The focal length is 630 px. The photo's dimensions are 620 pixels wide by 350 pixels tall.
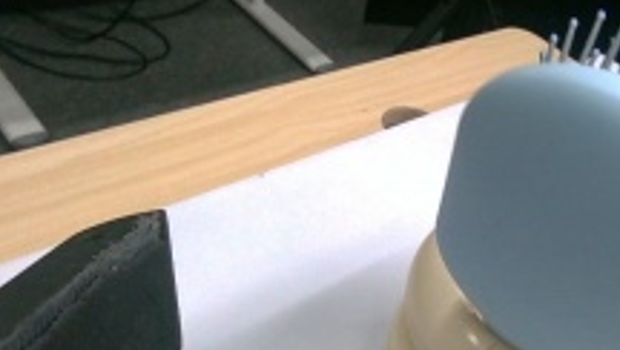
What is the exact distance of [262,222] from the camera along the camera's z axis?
1.153 ft

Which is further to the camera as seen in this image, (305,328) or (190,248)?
(190,248)

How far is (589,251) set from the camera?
0.133 metres

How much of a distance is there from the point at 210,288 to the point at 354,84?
0.247 m

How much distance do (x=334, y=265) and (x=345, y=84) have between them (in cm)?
21.1

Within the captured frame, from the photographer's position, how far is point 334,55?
70.48 inches

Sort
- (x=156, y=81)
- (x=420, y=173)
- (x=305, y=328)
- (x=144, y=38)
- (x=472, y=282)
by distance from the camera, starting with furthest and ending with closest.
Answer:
(x=144, y=38)
(x=156, y=81)
(x=420, y=173)
(x=305, y=328)
(x=472, y=282)

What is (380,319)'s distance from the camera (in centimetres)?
31.1

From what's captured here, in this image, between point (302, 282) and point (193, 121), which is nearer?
point (302, 282)

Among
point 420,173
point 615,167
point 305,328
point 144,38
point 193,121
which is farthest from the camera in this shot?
point 144,38

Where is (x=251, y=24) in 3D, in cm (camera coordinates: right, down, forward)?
(-15.7, -42.9, 184.9)

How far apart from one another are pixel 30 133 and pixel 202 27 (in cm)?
61.9

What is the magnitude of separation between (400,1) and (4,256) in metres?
1.462

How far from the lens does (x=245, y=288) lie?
0.317 meters

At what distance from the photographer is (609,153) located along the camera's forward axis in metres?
0.118

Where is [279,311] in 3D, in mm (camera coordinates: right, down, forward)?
(-13, 66, 308)

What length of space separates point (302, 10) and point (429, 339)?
1840 mm

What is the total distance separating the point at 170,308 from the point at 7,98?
1.444 meters

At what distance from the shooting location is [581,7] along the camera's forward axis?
1.402m

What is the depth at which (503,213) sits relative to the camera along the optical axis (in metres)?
0.146

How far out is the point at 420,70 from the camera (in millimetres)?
542

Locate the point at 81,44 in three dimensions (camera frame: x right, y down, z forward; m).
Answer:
(-0.541, -0.316, 1.647)

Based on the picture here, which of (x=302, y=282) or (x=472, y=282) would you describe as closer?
(x=472, y=282)
